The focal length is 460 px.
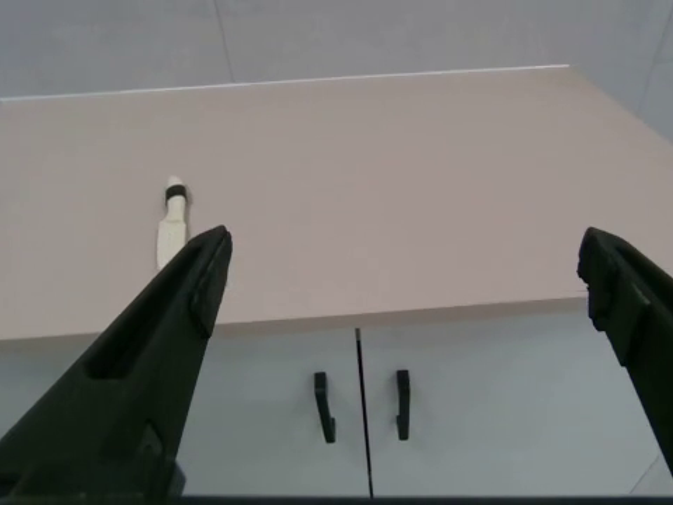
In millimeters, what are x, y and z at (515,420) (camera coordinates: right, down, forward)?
(188, 176, 465)

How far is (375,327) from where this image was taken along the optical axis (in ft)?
1.220

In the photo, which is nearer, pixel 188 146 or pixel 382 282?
pixel 382 282

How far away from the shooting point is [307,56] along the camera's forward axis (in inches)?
31.38

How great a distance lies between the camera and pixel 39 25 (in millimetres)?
783

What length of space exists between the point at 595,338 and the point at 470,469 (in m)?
0.251

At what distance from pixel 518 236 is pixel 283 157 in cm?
30.0

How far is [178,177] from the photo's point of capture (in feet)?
1.821

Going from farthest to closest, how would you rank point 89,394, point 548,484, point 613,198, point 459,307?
1. point 548,484
2. point 613,198
3. point 459,307
4. point 89,394

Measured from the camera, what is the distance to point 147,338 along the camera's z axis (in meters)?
0.088

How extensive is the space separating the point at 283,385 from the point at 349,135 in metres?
0.341

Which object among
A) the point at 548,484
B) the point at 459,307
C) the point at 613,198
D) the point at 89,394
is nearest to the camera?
the point at 89,394

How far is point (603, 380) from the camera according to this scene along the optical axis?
0.424m

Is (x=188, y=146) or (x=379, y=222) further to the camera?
(x=188, y=146)

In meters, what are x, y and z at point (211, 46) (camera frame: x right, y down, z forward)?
(-0.210, -0.348, 0.794)

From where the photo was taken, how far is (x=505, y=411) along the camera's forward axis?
0.454 metres

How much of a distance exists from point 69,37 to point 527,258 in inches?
31.89

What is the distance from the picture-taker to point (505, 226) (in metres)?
0.439

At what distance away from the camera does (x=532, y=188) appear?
18.99 inches

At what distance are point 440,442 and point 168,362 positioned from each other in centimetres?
47.1

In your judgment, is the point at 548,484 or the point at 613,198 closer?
the point at 613,198

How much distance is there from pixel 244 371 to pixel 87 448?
34.7cm

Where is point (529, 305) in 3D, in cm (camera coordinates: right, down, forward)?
(15.9, 4.3, 36.4)
